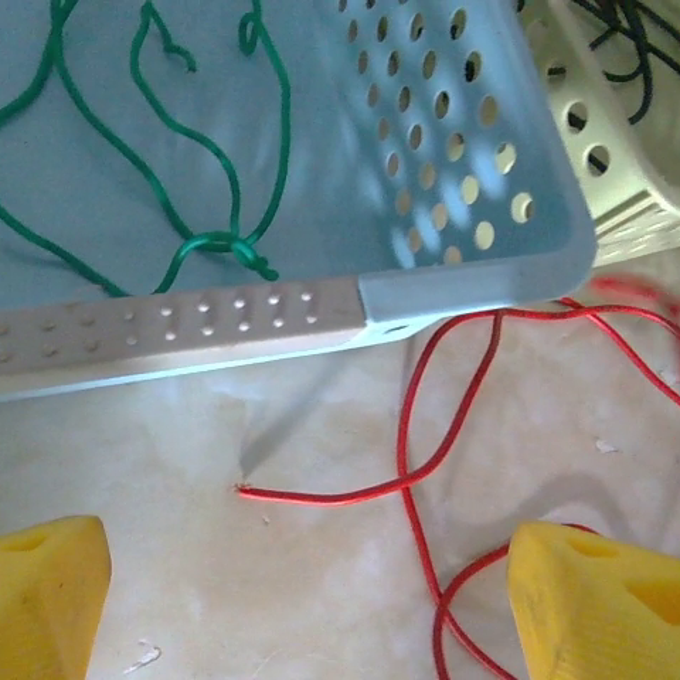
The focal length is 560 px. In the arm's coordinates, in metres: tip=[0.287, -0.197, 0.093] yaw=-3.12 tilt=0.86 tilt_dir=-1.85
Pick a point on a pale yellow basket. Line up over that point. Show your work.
Pale yellow basket: at (658, 199)
Where the gripper would land: (219, 549)
Error right in the image ≈ 0.092 m
Error up in the image ≈ 0.086 m
Image right, in the arm's axes = (cos(yaw), sin(yaw)) = (cos(-3.12), sin(-3.12)) = (-1.000, -0.022)
Image up, in the arm's axes = (-sin(yaw), cos(yaw)) = (0.022, -1.000)
Move = error right · image right + error up · image up = 0.092 · (-1.000, -0.022) + 0.086 · (0.022, -1.000) = (-0.090, -0.088) m
Target = tip + move = (0.287, -0.197) + (-0.090, -0.088) = (0.197, -0.285) m
Length of the move = √((-0.090)² + (-0.088)²) = 0.126 m
Lined up to begin with (within 0.02 m)? 0.126 ≥ 0.02, so no
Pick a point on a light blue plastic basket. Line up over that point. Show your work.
Light blue plastic basket: at (434, 206)
Where the gripper would land: (219, 549)
Error right in the image ≈ 0.053 m
Error up in the image ≈ 0.103 m
Image right, in the arm's axes = (cos(yaw), sin(yaw)) = (cos(-3.12), sin(-3.12)) = (-1.000, -0.022)
Image up, in the arm's axes = (-sin(yaw), cos(yaw)) = (0.022, -1.000)
Move = error right · image right + error up · image up = 0.053 · (-1.000, -0.022) + 0.103 · (0.022, -1.000) = (-0.051, -0.104) m
Target = tip + move = (0.287, -0.197) + (-0.051, -0.104) = (0.236, -0.301) m
Length of the move = √((-0.051)² + (-0.104)²) = 0.116 m
Lined up to begin with (within 0.02 m)? 0.116 ≥ 0.02, so no
